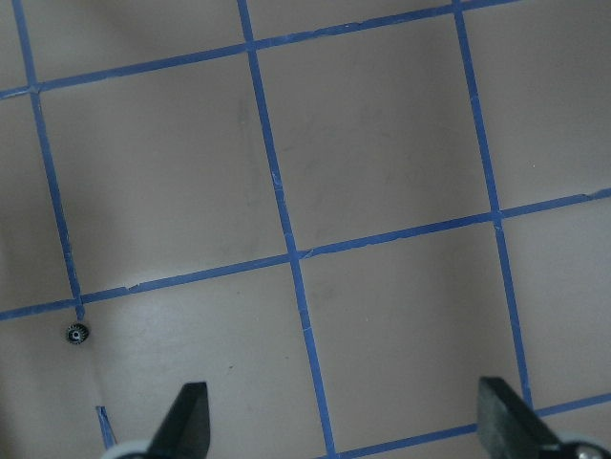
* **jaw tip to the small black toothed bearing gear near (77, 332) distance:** 432 mm
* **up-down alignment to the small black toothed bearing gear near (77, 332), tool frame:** down 93 mm
